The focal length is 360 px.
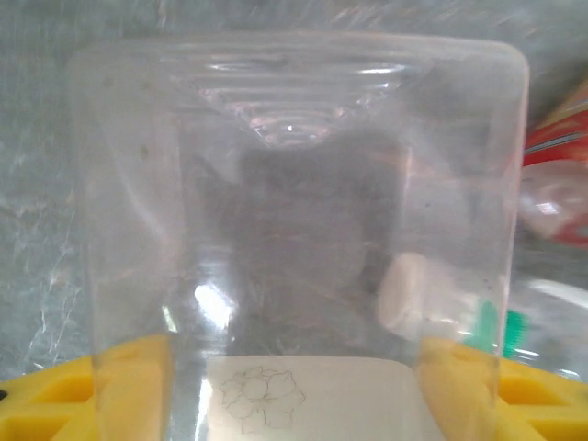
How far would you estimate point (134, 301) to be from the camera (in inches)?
6.87

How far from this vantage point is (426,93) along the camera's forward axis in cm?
21.4

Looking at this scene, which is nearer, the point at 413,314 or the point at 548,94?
the point at 413,314

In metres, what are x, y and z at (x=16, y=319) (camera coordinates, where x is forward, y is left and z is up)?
(0.163, 0.125, -0.045)

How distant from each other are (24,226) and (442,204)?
0.217 metres

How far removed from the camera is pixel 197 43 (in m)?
0.188

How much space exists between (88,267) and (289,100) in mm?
132

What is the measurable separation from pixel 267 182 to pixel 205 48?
3.07 inches

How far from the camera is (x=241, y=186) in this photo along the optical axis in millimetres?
188

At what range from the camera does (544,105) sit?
0.749 feet

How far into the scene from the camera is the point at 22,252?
0.166 m

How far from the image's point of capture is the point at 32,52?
17.3 cm

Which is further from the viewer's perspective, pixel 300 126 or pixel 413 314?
pixel 300 126

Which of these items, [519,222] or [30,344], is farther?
[519,222]

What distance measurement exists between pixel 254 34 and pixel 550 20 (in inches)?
7.70

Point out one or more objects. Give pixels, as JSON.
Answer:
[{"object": "clear bottle", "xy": [294, 230]}]

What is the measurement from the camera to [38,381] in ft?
0.220

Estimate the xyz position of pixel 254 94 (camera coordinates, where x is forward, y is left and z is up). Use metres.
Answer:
(0.193, 0.019, 0.068)
